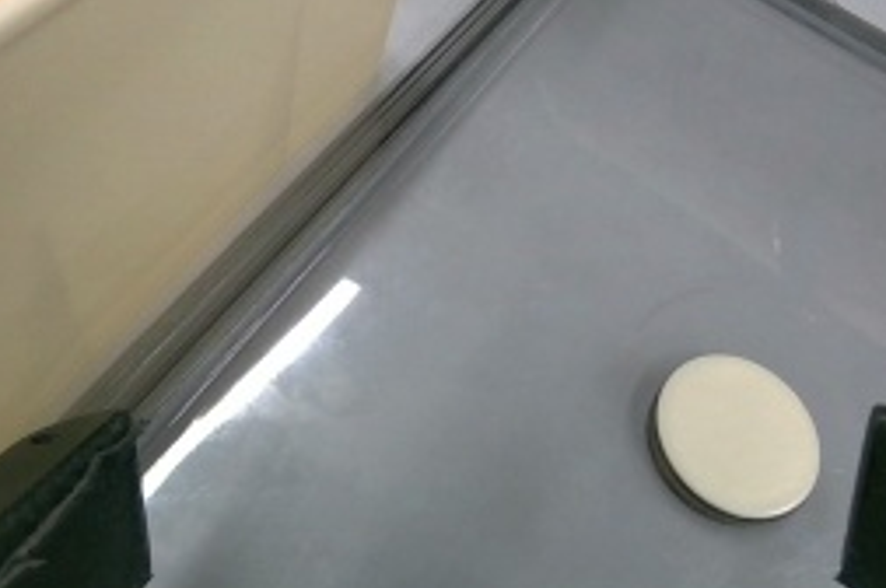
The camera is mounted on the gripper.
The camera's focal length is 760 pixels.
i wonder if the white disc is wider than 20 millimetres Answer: yes
